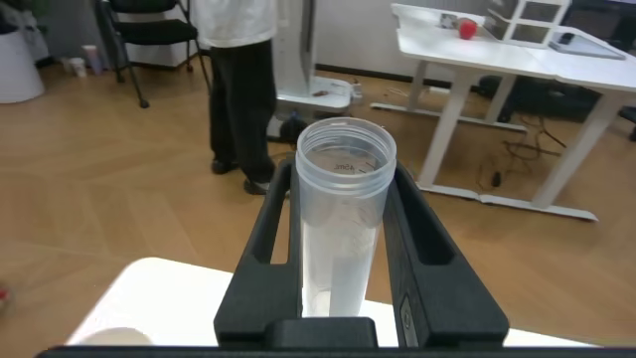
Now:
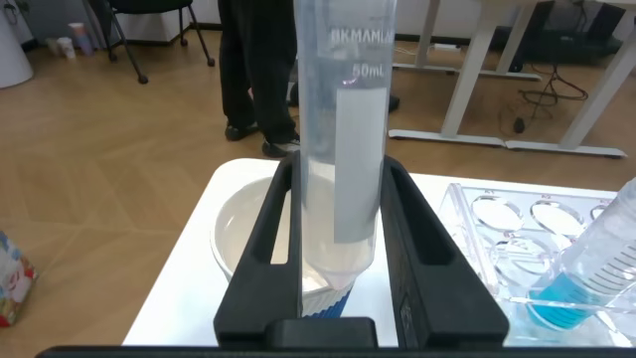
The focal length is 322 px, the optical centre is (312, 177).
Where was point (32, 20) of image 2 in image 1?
[50, 39]
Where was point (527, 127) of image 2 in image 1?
[503, 182]
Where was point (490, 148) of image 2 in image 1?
[464, 201]
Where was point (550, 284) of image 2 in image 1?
out of view
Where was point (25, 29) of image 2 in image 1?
[42, 47]
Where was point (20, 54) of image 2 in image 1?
[33, 71]
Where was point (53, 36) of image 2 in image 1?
[67, 55]
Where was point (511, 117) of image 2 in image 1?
[491, 170]
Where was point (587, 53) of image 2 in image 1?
[575, 109]
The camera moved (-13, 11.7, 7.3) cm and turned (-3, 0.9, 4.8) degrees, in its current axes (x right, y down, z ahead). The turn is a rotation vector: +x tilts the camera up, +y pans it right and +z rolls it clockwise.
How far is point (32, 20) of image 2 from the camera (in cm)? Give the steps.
Match in image 1: (50, 39)
Lens distortion: small
Corrected for the turn = (50, 39) rotated by (3, -0.9, -4.8) degrees = (24, 40)
Disparity in y = 40 − 20 = 20 px
Pixels from centre = 40 − 177 = -137 px
Depth = (focal length × move down − pixels from centre × move ahead) ÷ disparity = (322 × 11.7 − (-137) × 7.3) ÷ 20 = (3767.4 − (-1000.1)) ÷ 20 = 4767.5 ÷ 20 = 238.4 cm
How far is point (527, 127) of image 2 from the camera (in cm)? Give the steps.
Match in image 1: (503, 182)
Lens distortion: small
Corrected for the turn = (503, 182) rotated by (3, -0.9, -4.8) degrees = (496, 150)
Disparity in x = 496 − 527 = -31 px
Pixels from centre = 496 − 312 = 184 px
Depth = (focal length × move right − pixels from centre × move ahead) ÷ disparity = (322 × (-13) − 184 × 7.3) ÷ (-31) = (-4186 − 1343.2) ÷ (-31) = -5529.2 ÷ (-31) = 178.4 cm
